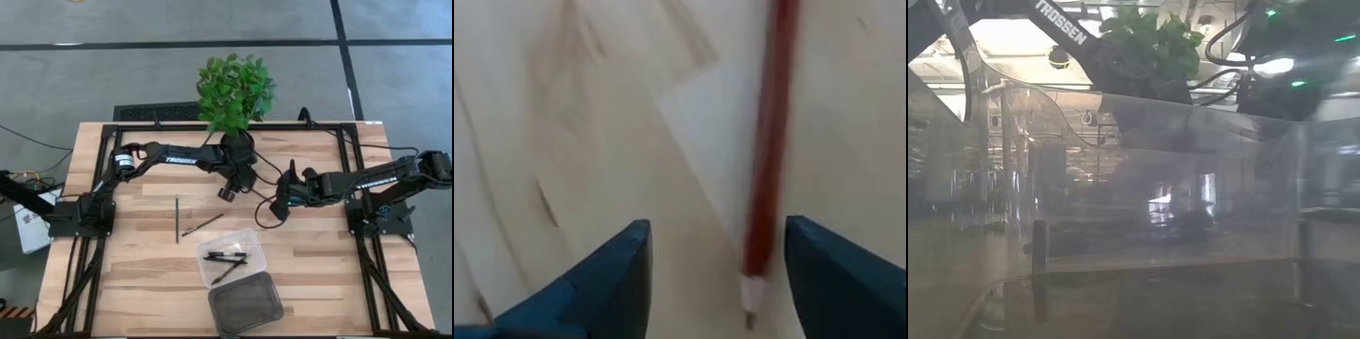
For my depth test, please say which of the point at (595,31) and the point at (610,248) is the farther object. Format: JSON
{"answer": "point at (595,31)"}
For my depth test, please say which of the point at (497,232) and the slim reddish-brown pencil at pixel (771,141) is the farther object. Format: JSON
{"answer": "point at (497,232)"}
For my depth test, please say which of the point at (613,306) and the point at (647,338) is the farther object. Format: JSON
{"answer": "point at (647,338)"}
